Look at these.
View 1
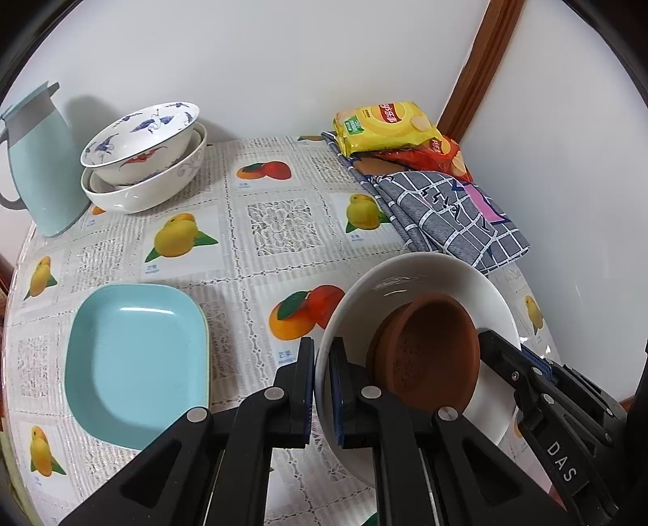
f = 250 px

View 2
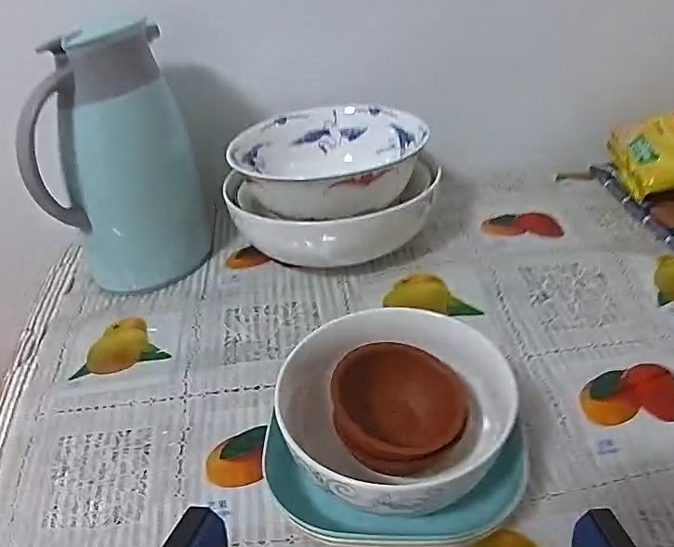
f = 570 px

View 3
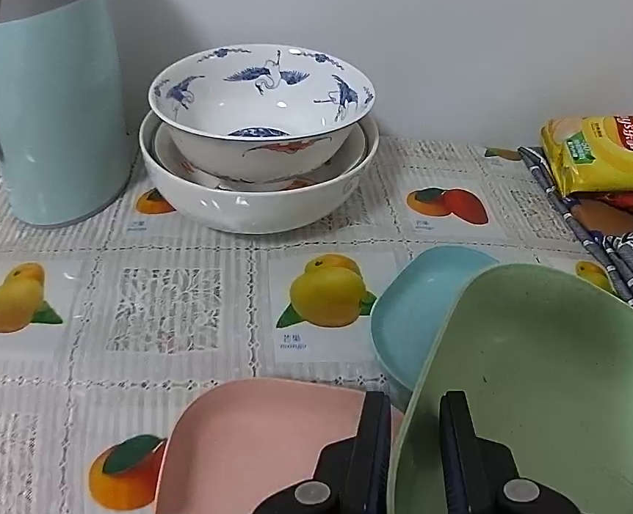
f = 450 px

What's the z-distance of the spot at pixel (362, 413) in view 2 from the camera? about 28.7 centimeters
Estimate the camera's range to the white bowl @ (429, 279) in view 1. about 12.8 centimeters
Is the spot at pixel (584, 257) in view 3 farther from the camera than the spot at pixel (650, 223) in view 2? nope
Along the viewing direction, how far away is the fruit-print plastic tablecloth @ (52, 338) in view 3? about 27.4 centimeters
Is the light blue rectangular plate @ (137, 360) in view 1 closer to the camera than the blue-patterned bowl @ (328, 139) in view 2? yep
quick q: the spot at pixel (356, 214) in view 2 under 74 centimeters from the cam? yep
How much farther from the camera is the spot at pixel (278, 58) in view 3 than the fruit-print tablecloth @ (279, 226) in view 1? 10.9 centimeters
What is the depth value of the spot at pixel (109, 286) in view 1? about 17.0 centimeters
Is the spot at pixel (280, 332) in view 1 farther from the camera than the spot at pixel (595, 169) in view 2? nope
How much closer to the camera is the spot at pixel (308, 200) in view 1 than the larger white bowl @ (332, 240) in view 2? 12.5 centimeters
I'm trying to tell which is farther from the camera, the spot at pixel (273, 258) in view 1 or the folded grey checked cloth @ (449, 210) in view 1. the folded grey checked cloth @ (449, 210) in view 1
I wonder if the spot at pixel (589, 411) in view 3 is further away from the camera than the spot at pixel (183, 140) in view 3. nope
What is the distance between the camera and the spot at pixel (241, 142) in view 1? about 38.6 centimeters
